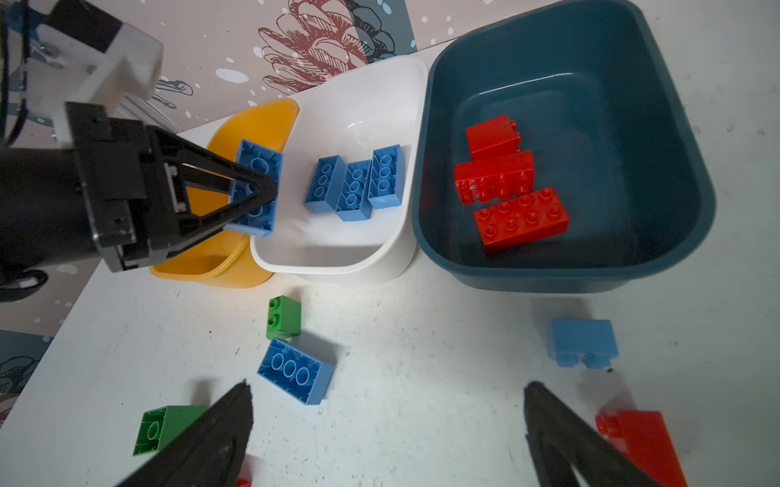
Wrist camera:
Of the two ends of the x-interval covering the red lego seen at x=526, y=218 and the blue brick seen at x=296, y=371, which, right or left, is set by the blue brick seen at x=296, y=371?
Left
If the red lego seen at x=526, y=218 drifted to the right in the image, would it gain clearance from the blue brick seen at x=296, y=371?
Yes
